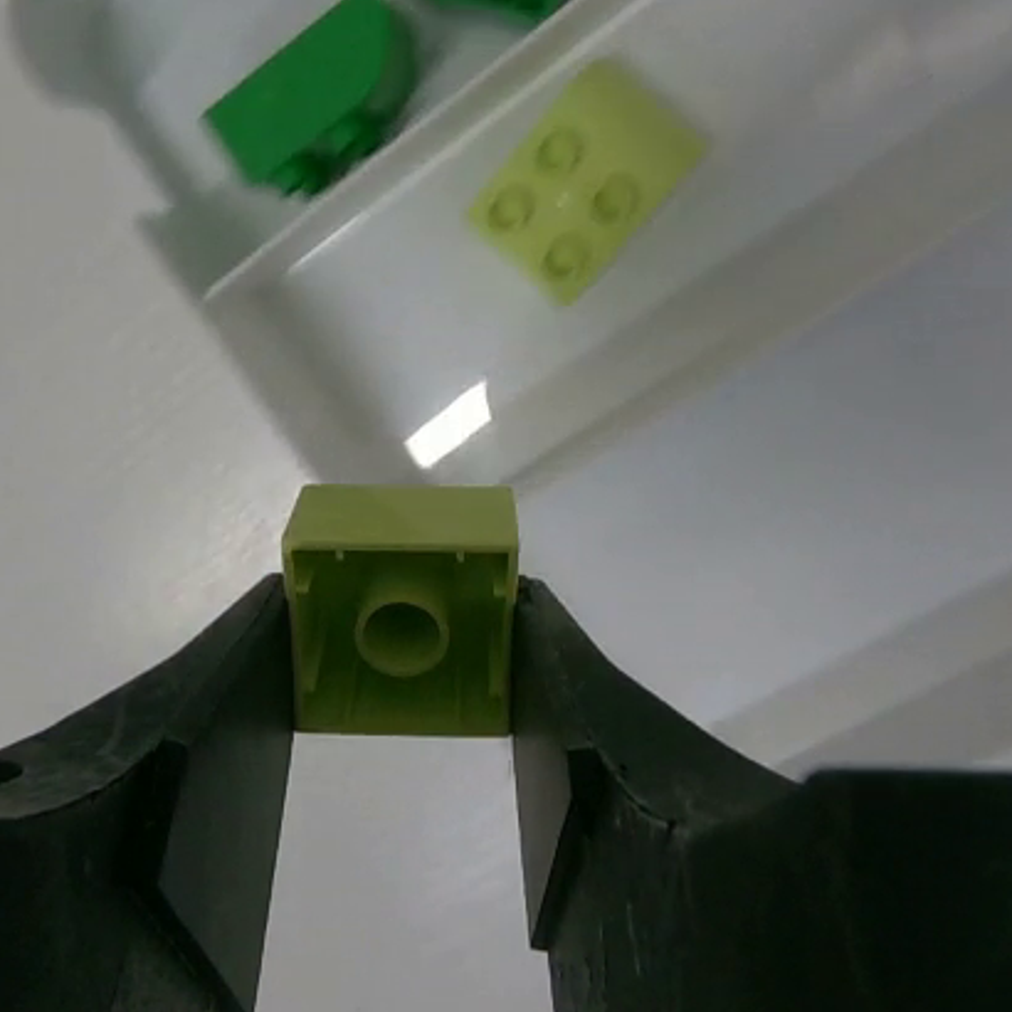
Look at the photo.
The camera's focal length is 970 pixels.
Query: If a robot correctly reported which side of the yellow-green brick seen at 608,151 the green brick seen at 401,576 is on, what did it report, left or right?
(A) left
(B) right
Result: A
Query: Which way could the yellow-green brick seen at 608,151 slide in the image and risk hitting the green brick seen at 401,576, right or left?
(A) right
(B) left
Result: B
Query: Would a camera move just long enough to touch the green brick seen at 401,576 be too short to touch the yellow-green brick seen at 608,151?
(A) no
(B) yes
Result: B
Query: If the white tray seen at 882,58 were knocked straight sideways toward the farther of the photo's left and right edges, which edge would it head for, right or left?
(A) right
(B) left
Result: B
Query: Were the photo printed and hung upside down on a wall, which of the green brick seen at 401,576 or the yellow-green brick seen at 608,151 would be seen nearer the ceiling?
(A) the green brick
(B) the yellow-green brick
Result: A
